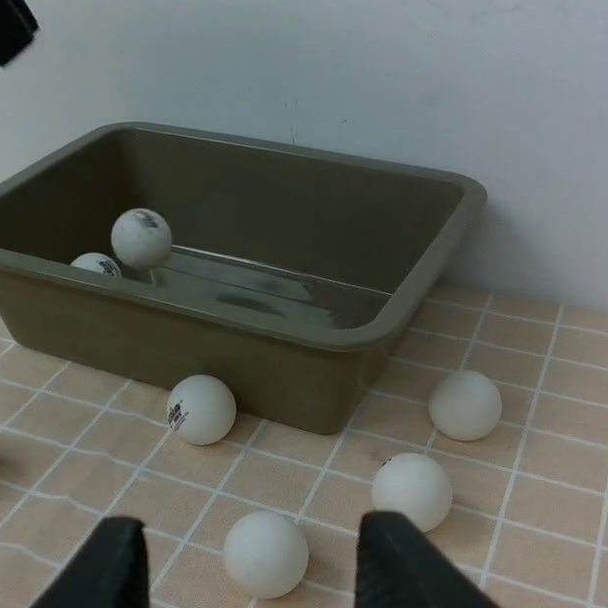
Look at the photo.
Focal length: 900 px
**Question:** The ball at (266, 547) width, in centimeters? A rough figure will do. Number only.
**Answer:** 4

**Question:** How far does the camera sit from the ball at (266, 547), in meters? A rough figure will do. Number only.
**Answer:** 0.41

